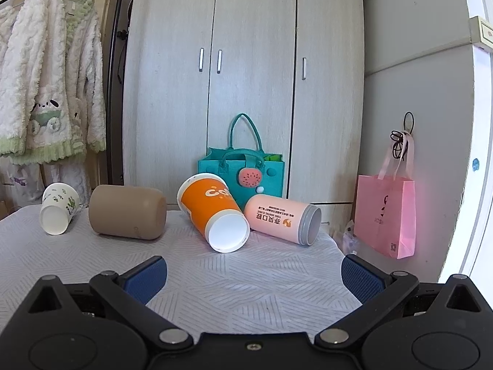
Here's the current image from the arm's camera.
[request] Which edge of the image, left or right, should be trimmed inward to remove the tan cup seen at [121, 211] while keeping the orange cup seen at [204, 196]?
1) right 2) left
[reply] 2)
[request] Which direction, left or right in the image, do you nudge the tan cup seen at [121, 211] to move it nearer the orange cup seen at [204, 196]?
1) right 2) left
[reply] 1)
